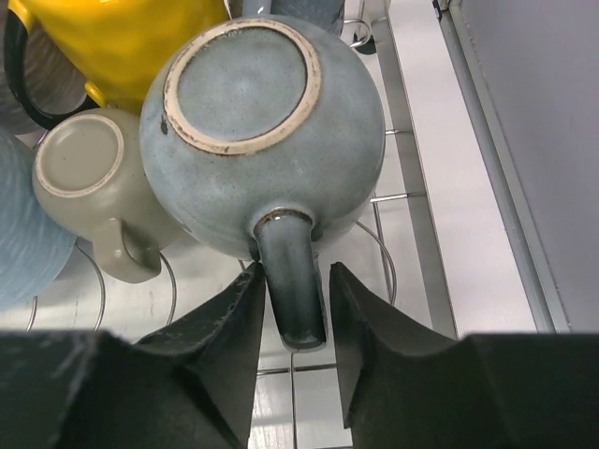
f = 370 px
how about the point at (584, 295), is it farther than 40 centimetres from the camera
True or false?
false

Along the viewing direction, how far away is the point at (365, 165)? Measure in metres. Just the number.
0.122

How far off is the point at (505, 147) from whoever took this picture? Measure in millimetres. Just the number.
287

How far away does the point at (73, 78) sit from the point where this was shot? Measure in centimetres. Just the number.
20.5

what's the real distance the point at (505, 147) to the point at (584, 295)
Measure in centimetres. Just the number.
12.3

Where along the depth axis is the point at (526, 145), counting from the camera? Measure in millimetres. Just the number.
267

